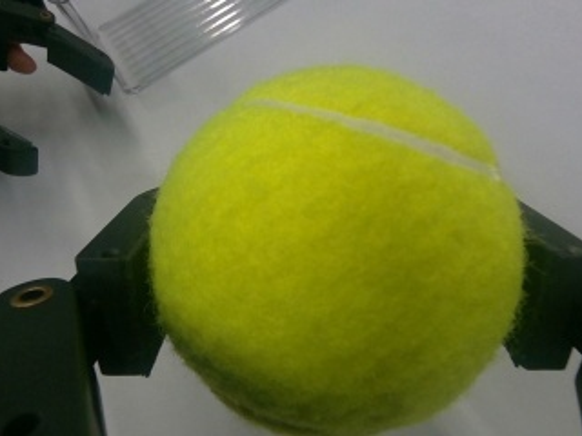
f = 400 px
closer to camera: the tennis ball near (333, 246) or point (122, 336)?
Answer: tennis ball near (333, 246)
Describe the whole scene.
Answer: A fuzzy yellow-green tennis ball is held between the dark jaws of a gripper, above a pale surface. A clear ridged plastic object lies near the top, and parts of another dark gripper show at the upper left.
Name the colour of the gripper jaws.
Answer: Dark green, almost black
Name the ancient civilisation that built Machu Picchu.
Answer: Machu Picchu was built by the Inca civilisation.
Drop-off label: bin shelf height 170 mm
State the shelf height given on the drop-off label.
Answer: 170 mm
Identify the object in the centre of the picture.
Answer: A tennis ball
